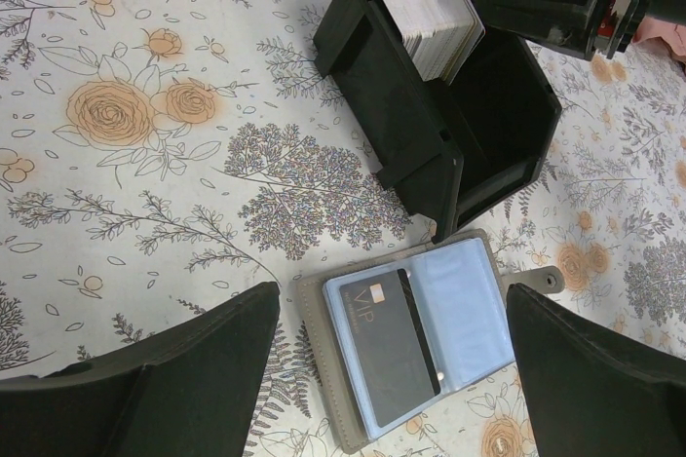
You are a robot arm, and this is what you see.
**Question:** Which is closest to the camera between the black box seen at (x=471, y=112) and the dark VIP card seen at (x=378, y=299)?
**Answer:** The dark VIP card is in front.

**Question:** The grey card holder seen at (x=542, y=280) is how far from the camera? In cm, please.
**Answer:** Around 32.1 cm.

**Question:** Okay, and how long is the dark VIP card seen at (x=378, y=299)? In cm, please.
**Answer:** Best guess, 8.4 cm.

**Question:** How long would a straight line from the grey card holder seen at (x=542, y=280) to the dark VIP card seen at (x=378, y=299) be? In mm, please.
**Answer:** That's roughly 136 mm.

